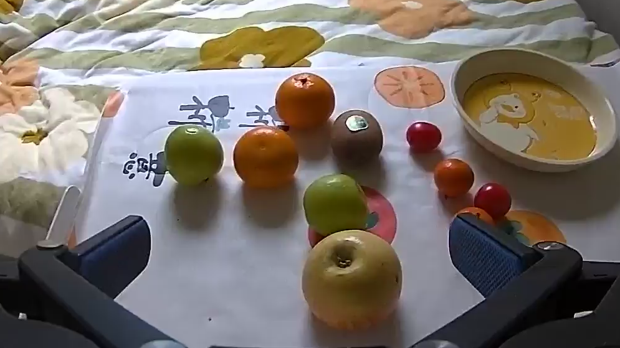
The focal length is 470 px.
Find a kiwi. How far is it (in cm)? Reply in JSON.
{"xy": [357, 135], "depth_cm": 42.5}
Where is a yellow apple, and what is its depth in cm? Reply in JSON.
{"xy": [351, 278], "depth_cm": 28.7}
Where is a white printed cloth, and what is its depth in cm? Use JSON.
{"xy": [244, 274], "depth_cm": 35.6}
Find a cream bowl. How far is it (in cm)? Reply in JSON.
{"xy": [534, 118], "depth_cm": 47.4}
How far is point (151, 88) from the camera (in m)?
0.549
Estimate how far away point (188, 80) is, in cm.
56.0
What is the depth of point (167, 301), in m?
0.335
